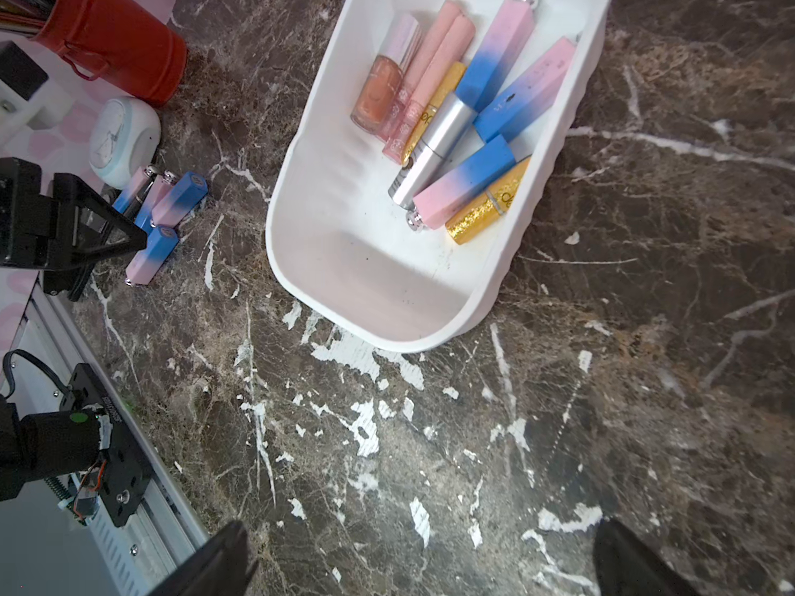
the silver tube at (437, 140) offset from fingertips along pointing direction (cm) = 19.2
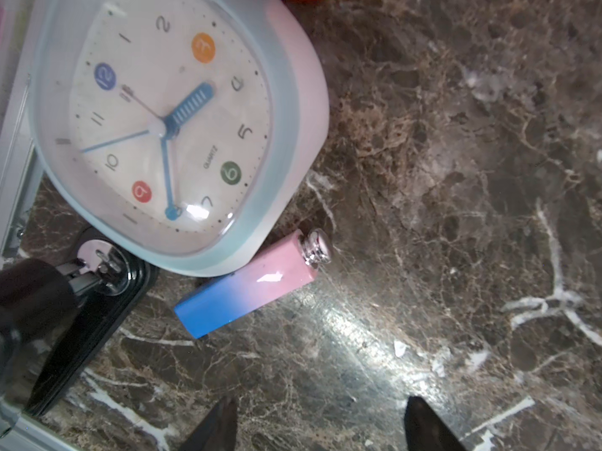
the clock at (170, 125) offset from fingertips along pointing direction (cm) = 4.1
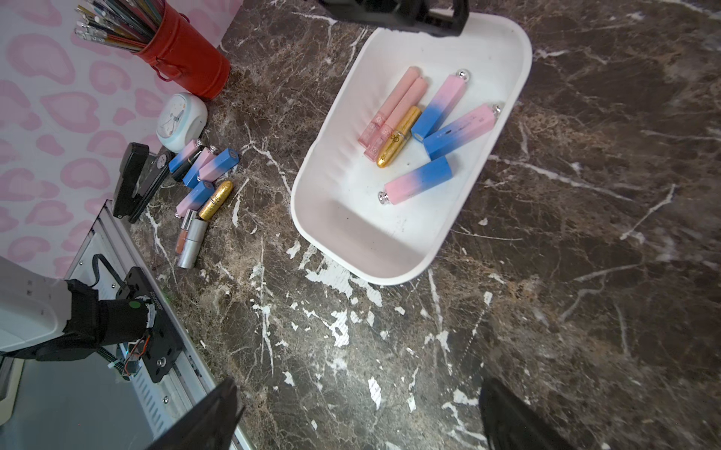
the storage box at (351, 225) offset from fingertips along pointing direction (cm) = 21.3
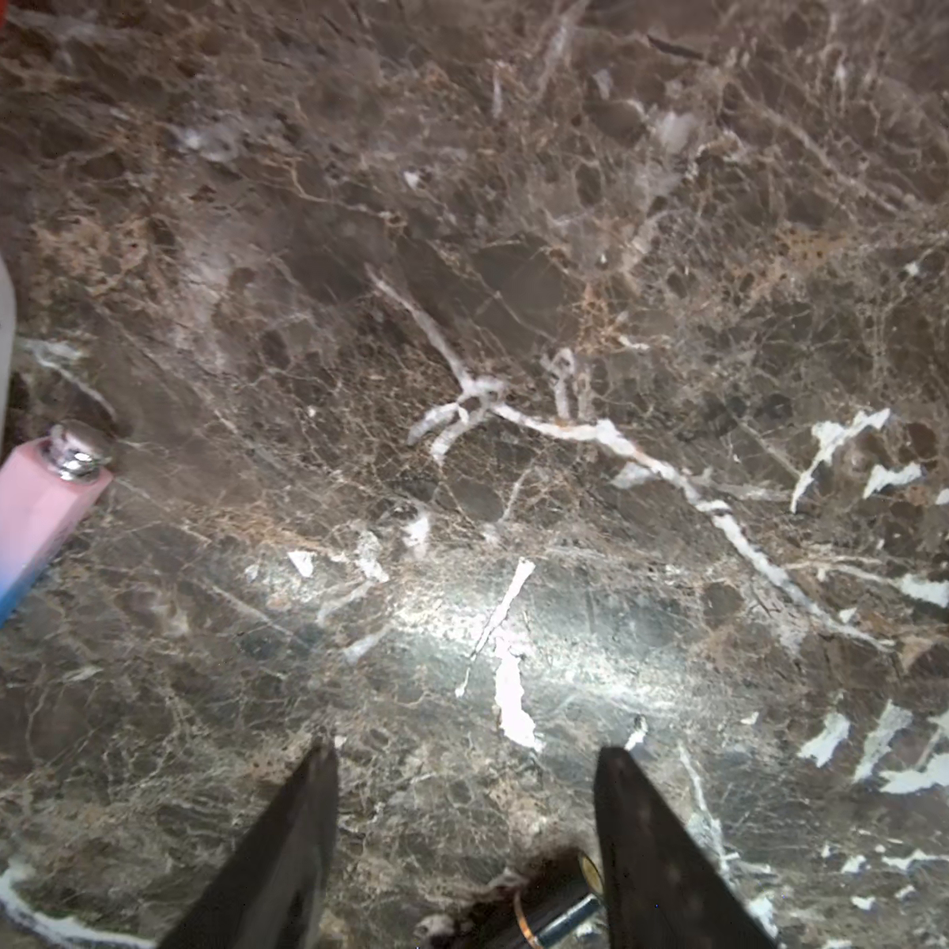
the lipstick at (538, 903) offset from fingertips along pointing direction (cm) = 5.8
